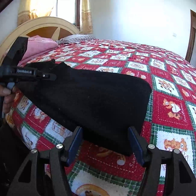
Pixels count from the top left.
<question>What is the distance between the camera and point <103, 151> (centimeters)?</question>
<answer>11.5 cm</answer>
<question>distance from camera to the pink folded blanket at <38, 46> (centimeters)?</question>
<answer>64.4 cm</answer>
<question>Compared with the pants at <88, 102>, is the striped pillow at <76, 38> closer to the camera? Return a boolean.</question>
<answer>False</answer>
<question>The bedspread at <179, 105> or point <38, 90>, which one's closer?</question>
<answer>The bedspread at <179, 105></answer>
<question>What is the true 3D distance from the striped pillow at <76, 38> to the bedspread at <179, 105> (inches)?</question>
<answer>57.4 in</answer>
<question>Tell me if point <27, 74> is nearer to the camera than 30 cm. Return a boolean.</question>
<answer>True</answer>
